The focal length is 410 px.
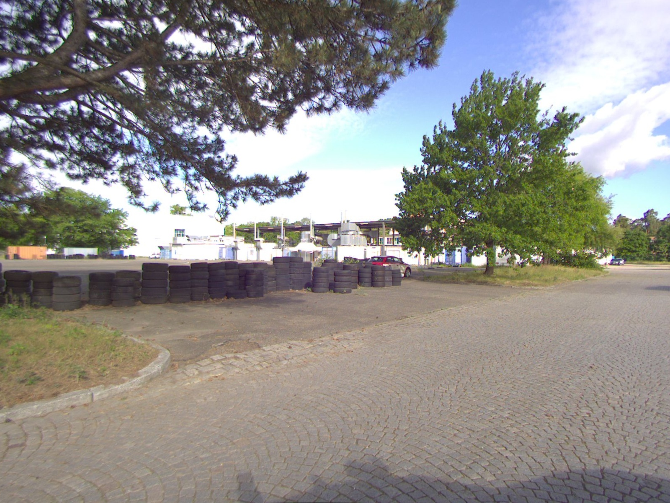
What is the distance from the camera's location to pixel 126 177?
806 centimetres

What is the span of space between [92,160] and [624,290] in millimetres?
20794

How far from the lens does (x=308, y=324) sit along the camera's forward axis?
8354 mm

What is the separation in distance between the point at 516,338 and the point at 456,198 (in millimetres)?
19701

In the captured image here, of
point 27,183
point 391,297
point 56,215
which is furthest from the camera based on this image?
point 391,297

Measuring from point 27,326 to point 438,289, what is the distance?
48.0 ft

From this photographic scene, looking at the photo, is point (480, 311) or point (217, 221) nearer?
point (217, 221)

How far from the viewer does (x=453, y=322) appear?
9.21m

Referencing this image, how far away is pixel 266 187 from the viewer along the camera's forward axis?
9841mm

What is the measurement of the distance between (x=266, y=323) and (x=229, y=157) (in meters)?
4.77

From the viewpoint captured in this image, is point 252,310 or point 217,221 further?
point 252,310

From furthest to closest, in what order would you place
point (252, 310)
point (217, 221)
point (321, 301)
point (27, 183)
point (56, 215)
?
point (321, 301) → point (252, 310) → point (217, 221) → point (56, 215) → point (27, 183)

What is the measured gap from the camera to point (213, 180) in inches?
365

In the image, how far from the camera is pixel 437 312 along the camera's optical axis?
1090 cm

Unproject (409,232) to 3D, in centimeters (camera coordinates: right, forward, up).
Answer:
(429, 2413, 105)

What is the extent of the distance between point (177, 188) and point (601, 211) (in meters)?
46.2

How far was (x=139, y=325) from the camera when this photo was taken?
8.08 meters

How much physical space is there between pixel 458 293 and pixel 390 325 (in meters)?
7.43

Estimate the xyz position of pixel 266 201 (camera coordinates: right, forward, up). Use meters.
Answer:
(-1.58, 9.40, 1.10)

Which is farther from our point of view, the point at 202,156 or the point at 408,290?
the point at 408,290

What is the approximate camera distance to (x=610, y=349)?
6699mm

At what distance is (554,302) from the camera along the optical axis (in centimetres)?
1344

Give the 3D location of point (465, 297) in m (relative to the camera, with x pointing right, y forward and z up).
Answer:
(4.43, 14.30, -1.51)
